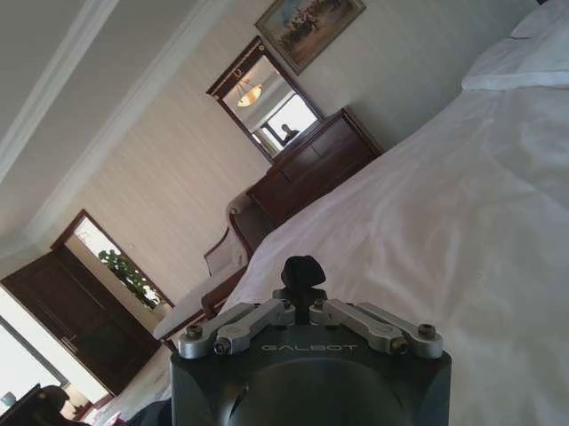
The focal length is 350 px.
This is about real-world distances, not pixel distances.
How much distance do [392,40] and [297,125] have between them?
109.0cm

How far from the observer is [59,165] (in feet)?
12.454

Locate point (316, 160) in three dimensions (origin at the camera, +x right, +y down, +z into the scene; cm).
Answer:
(30.4, -47.6, 297.9)

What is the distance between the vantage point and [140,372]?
14.668 ft

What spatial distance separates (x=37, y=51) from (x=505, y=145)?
2.991 m

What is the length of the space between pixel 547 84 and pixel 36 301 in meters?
5.117

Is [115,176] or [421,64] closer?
[421,64]

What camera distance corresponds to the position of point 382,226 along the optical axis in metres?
0.678

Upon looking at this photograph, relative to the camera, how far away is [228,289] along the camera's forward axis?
6.015ft

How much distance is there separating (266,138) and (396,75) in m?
1.318

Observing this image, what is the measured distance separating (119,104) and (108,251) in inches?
89.74

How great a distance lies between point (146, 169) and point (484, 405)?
413.2 cm

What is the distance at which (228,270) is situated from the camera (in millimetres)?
3549

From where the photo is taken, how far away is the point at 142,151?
3.904 metres

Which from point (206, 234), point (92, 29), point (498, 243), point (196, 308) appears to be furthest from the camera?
point (206, 234)

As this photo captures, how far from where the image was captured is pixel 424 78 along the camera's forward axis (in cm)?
296.7

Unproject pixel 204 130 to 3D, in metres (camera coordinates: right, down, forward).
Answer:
(-0.801, -0.901, 3.641)

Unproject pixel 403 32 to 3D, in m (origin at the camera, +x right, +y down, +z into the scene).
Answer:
(1.030, -1.544, 2.896)

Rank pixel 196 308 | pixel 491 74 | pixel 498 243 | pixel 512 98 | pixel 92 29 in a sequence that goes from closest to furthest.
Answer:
pixel 498 243, pixel 512 98, pixel 491 74, pixel 92 29, pixel 196 308

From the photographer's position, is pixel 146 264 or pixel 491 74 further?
pixel 146 264

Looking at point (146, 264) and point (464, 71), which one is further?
point (146, 264)

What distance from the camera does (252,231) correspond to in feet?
10.718

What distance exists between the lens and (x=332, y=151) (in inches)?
115.02
